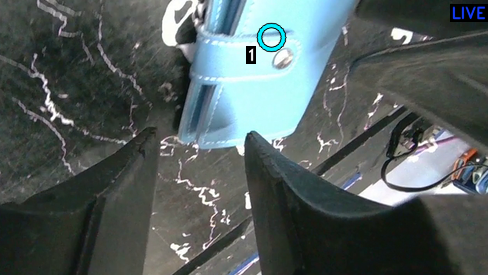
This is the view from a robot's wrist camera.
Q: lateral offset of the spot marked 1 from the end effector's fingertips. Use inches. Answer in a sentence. The left-right offset of the spot marked 1 with respect to the end effector is 1.1 inches to the right.
